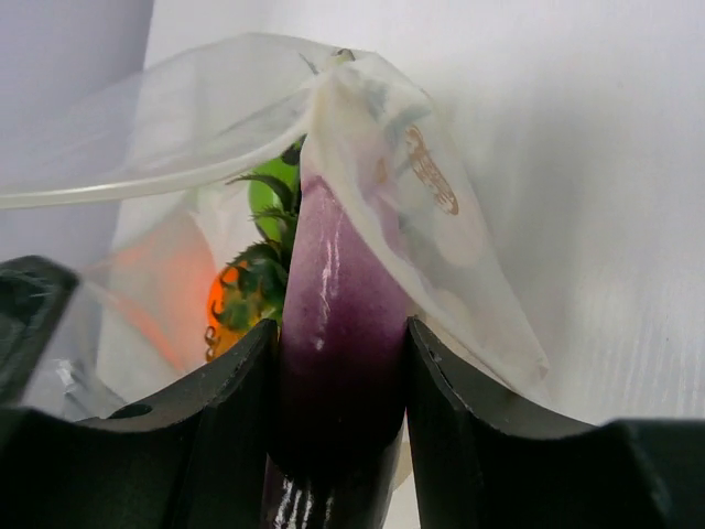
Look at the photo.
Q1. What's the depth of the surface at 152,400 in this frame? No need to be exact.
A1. 8 centimetres.

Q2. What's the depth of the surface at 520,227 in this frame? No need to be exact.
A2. 23 centimetres.

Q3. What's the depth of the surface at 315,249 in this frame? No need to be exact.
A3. 12 centimetres.

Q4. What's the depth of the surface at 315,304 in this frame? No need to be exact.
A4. 11 centimetres.

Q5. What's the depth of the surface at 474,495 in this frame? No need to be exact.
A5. 6 centimetres.

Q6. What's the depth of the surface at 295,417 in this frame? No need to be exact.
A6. 11 centimetres.

